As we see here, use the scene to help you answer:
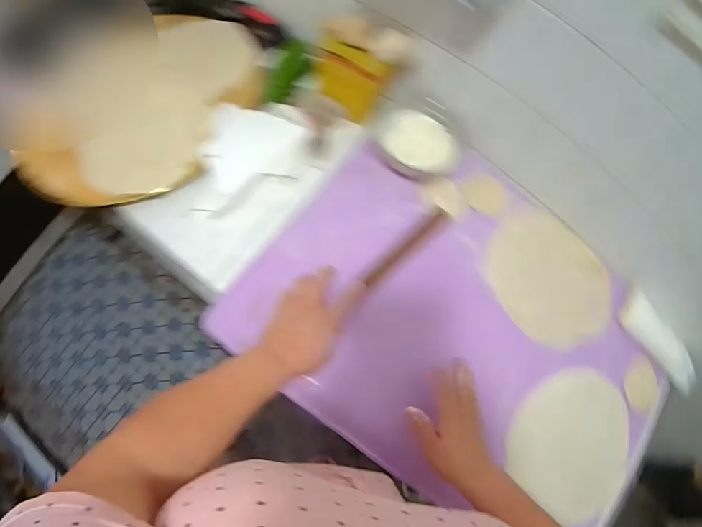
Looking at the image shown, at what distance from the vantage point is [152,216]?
0.620 metres

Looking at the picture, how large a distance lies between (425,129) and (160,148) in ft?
1.389

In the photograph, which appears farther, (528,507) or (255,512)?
(528,507)

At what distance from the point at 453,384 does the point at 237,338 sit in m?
0.290

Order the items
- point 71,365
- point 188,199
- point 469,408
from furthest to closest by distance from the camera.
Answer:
point 71,365 → point 188,199 → point 469,408

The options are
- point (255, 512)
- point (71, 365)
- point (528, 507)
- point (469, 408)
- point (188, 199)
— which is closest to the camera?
point (255, 512)

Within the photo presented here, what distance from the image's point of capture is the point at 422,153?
2.289 feet

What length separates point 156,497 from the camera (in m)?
0.263

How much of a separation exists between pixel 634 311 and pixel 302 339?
1.907 feet

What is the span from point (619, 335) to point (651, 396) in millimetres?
144

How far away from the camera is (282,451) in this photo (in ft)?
4.014

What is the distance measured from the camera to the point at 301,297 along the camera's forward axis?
0.510 metres

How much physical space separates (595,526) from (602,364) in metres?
0.272

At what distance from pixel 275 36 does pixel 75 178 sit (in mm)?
446

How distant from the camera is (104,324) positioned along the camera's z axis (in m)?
1.287

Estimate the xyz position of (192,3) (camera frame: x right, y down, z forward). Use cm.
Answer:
(-32.7, -56.8, 79.3)

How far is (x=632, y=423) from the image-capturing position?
62.3 cm

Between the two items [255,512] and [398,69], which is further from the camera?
[398,69]

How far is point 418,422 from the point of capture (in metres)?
0.479

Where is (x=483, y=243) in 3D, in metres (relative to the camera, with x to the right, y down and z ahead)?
(0.209, -0.032, 0.677)

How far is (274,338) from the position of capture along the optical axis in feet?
1.519

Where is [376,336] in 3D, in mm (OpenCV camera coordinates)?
(36, 101, 613)

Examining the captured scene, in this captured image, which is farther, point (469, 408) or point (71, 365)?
point (71, 365)
